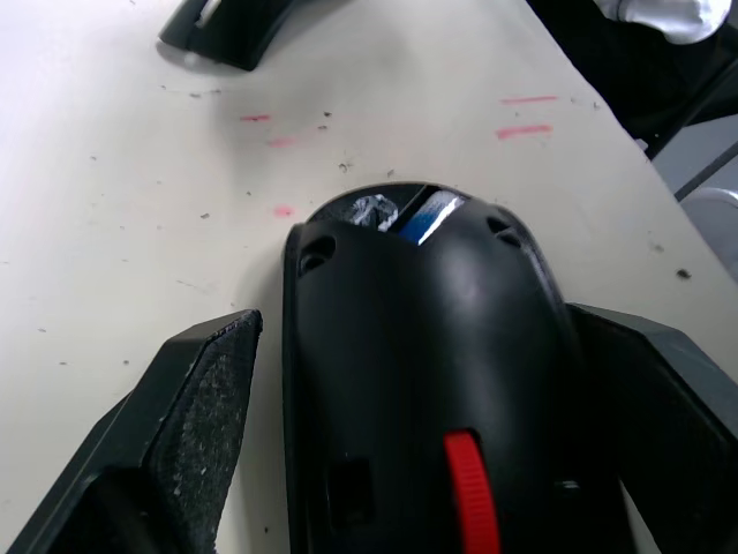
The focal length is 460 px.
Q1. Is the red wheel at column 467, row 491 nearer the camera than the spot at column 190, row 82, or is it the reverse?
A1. red wheel at column 467, row 491

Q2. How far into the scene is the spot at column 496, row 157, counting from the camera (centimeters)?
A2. 15.6

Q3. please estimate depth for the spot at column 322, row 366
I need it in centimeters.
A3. 8.3

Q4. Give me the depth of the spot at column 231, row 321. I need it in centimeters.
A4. 9.0

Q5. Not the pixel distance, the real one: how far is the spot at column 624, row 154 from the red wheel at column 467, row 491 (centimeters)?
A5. 13.7

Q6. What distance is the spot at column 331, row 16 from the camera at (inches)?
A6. 8.8

